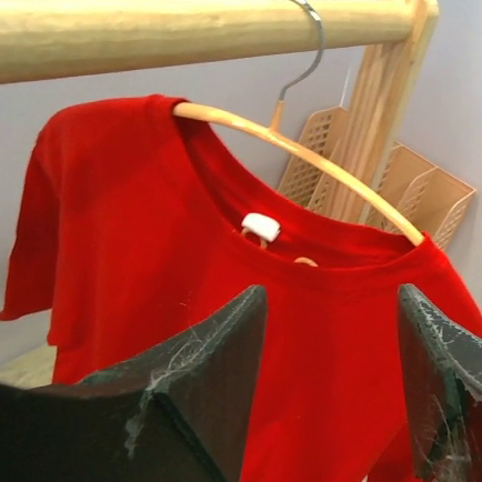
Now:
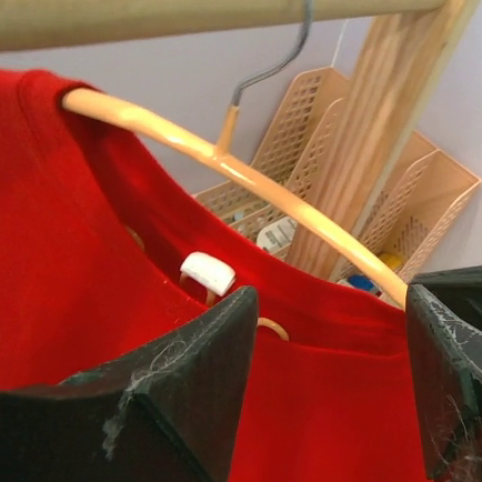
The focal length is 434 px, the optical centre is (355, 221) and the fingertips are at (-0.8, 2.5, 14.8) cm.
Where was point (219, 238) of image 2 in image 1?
[268, 201]
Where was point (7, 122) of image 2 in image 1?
[136, 127]
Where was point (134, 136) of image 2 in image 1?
[213, 133]
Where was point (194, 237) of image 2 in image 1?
[251, 201]
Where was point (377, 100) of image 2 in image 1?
[371, 107]
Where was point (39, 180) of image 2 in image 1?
[152, 166]
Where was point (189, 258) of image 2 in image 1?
[247, 217]
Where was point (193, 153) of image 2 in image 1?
[255, 133]
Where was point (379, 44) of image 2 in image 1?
[369, 68]
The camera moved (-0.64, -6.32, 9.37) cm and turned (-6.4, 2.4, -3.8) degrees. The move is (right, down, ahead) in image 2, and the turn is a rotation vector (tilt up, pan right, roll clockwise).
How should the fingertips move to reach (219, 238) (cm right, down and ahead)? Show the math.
Same point in image 1: (268, 201)
Lens distortion: small
With the camera's turn undone = (268, 201) rotated by (6.4, -2.4, 3.8) degrees = (251, 145)
Disparity in y = 145 - 238 = -93 px
Pixels from centre = 145 - 221 = -76 px
Depth = (focal length * move down - pixels from centre * move ahead) / disparity = (434 * (-6.32) - (-76) * 9.37) / (-93) = (-2742.88 - (-712.12)) / (-93) = -2030.76 / (-93) = 21.8 cm
Right of the camera = (x - centre x) * depth / focal length = (219 - 355) * 21.8 / 434 = -6.8 cm
Down from the camera = (y - centre y) * depth / focal length = (238 - 221) * 21.8 / 434 = 0.9 cm
From the fingertips = (right, down, depth) - fingertips = (-6.8, 0.9, 21.8) - (-0.8, 2.5, 14.8) = (-6.0, -1.6, 7.0) cm
Is that point where the fingertips would close? no
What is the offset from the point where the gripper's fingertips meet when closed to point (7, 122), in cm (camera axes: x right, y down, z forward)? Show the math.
Same point in image 1: (136, 127)
Lens distortion: small
With the camera's turn undone = (136, 127) rotated by (6.4, -2.4, 3.8) degrees = (114, 56)
Disparity in x = 114 - 7 = 107 px
Pixels from centre = 114 - 355 = -241 px
Depth = (focal length * move right - pixels from centre * move ahead) / disparity = (434 * (-0.64) - (-241) * 9.37) / 107 = (-277.76 - (-2258.17)) / 107 = 1980.41 / 107 = 18.5 cm
Right of the camera ~ -15.1 cm
Down from the camera ~ -4.3 cm
From the fingertips = (right, down, depth) - fingertips = (-15.1, -4.3, 18.5) - (-0.8, 2.5, 14.8) = (-14.3, -6.8, 3.7) cm
Is that point where the fingertips would close? no
